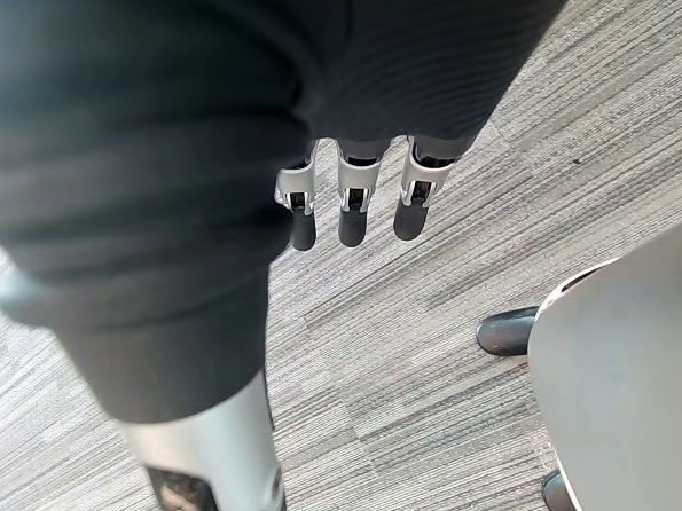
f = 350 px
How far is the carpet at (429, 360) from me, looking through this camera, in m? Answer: 0.559 m.
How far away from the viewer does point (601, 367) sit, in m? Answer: 0.148 m.
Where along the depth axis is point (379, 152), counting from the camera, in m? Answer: 0.136 m.
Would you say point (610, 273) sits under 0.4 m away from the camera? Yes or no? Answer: Yes.
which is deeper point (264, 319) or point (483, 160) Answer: Point (483, 160).
